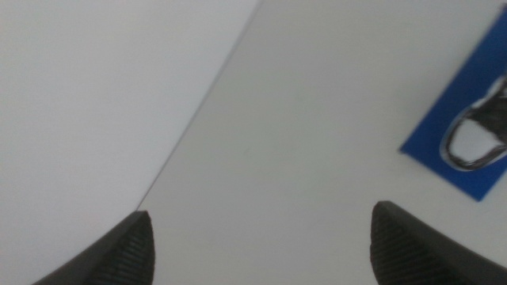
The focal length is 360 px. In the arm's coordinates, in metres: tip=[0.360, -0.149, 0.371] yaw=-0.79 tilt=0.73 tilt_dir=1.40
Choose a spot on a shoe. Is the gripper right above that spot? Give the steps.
Shoe: pixel (474, 142)
Spot straight below the gripper: (398, 220)
Gap right in the image ≈ 0.086 m
Gap up in the image ≈ 0.081 m
Image right, in the arm's axes = (cos(yaw), sin(yaw)) = (cos(-0.79), sin(-0.79)) = (0.704, -0.710)
Image up, in the arm's axes = (-sin(yaw), cos(yaw)) = (0.710, 0.704)
Move = gap right · image right + gap up · image up = 0.086 · (0.704, -0.710) + 0.081 · (0.710, 0.704) = (0.118, -0.004) m
New position = tip + move = (0.360, -0.149) + (0.118, -0.004) = (0.478, -0.153) m
Length of the move = √(0.118² + (-0.004)²) = 0.118 m
Lined up (within 0.02 m)? 0.118 ≥ 0.02, so no
